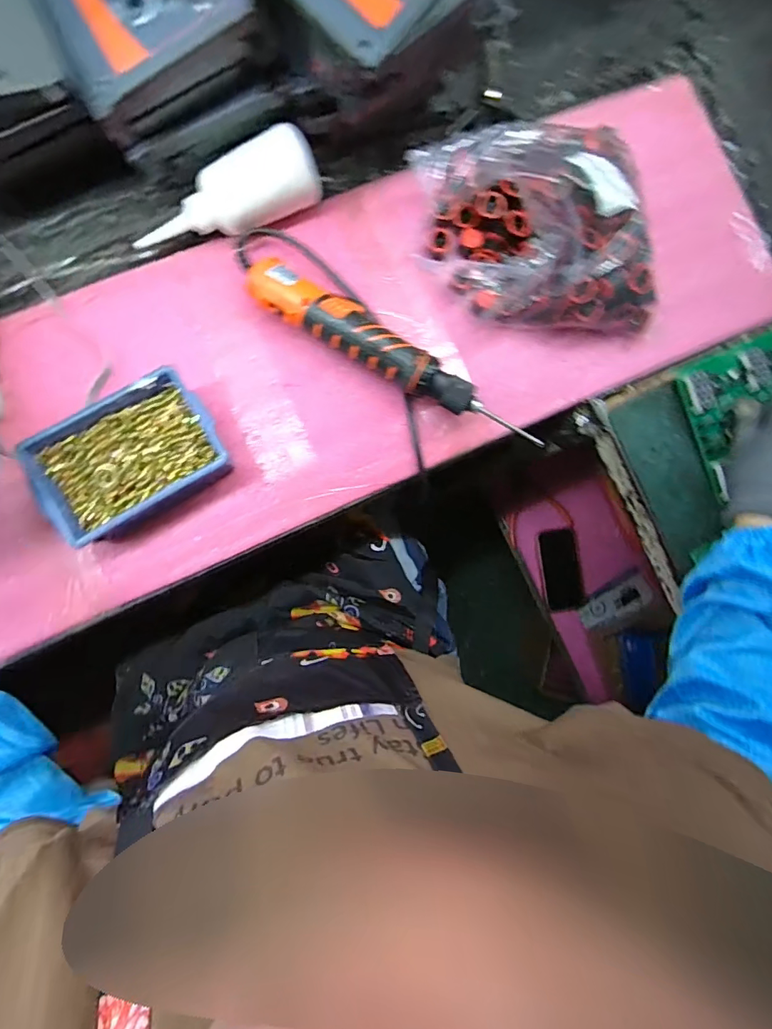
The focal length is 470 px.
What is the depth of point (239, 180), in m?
0.397
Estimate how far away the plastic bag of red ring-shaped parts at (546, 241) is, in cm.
42.7
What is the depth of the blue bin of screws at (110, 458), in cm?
40.6
